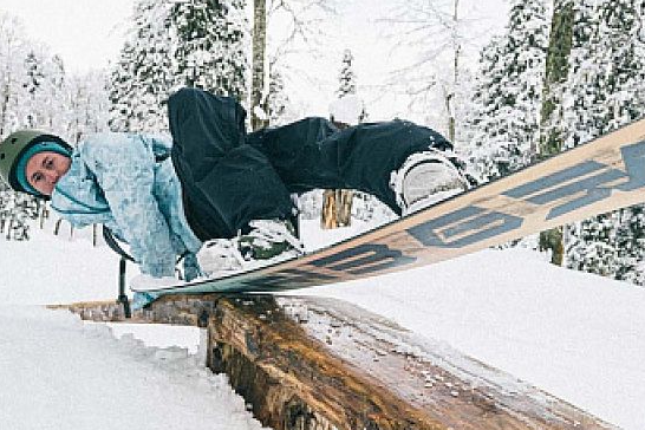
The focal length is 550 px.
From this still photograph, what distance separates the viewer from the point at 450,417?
4.57ft

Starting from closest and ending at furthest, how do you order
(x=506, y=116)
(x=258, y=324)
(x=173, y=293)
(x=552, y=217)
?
(x=552, y=217) < (x=258, y=324) < (x=173, y=293) < (x=506, y=116)

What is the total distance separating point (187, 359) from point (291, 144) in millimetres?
1241

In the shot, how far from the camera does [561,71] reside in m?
6.32

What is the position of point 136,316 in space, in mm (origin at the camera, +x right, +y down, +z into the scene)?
(-1066, 598, 3267)

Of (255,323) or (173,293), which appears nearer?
(255,323)

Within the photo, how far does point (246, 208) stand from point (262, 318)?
23.0 inches

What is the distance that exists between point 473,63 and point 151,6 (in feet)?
28.8

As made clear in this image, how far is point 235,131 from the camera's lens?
9.45 feet

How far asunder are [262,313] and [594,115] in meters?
13.8

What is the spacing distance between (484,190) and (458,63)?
608 inches

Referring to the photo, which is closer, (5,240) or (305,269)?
(305,269)

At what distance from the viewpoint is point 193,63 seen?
13783 mm

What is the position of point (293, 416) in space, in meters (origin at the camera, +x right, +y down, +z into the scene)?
(-0.11, 0.78, 2.09)

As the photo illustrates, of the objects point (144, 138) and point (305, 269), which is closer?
point (305, 269)

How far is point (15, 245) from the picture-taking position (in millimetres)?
17979

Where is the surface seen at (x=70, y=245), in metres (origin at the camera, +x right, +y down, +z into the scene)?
(-9.57, 1.25, 21.99)

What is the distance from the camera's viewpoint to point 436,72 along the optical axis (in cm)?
1571

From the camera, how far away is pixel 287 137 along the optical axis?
2.82 m

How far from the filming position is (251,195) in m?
2.66

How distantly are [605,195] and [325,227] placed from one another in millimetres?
9313

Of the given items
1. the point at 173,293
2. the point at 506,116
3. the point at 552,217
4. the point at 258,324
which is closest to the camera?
the point at 552,217

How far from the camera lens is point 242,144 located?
284 cm
